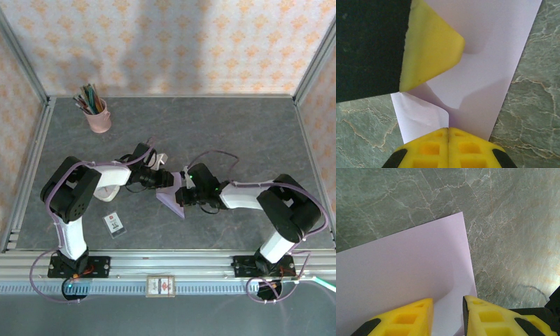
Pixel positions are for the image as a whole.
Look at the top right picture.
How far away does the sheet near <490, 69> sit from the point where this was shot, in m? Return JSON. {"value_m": 0.086}
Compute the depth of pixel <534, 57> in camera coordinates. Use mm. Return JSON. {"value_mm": 74}
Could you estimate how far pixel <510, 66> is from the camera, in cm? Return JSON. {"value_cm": 8.0}
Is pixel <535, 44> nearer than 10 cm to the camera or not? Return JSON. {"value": true}
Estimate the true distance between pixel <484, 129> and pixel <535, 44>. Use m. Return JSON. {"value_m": 0.058}
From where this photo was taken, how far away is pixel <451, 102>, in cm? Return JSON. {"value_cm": 10.0}
